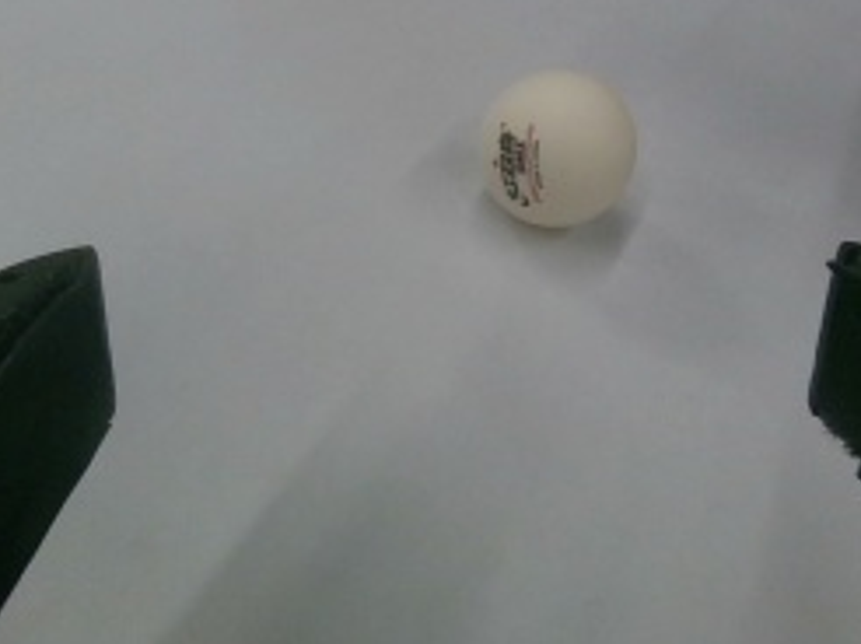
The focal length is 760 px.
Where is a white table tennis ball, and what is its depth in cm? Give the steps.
Position in the image: (558, 152)
Edges: (481, 148), (635, 148)
Span in the image = 635 - 481 = 154 px
Real span ≈ 3.7 cm
Depth = focal length × real span / span in the image = 760 × 3.7 / 154 = 18.3 cm
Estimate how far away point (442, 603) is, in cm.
13.0
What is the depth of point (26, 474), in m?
0.067
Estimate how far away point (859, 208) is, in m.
0.227
